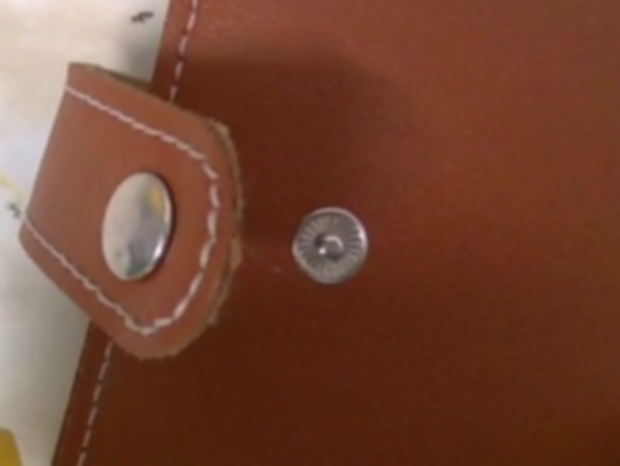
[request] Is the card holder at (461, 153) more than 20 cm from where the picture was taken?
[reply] No
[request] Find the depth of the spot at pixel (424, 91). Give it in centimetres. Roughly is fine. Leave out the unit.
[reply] 9
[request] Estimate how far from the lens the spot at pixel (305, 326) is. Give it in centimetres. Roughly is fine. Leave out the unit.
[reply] 9
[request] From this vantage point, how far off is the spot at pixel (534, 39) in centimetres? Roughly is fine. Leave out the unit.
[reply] 9
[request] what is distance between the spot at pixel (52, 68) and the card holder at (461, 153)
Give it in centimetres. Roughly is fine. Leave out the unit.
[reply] 6
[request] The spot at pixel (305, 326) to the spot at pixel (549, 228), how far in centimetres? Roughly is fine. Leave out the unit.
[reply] 3
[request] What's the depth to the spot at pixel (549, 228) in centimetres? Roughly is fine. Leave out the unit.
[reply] 9
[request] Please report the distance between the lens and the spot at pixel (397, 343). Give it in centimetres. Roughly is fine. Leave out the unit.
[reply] 9
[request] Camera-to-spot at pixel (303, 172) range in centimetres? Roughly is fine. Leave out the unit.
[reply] 9
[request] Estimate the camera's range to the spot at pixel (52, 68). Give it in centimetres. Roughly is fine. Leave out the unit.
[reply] 10
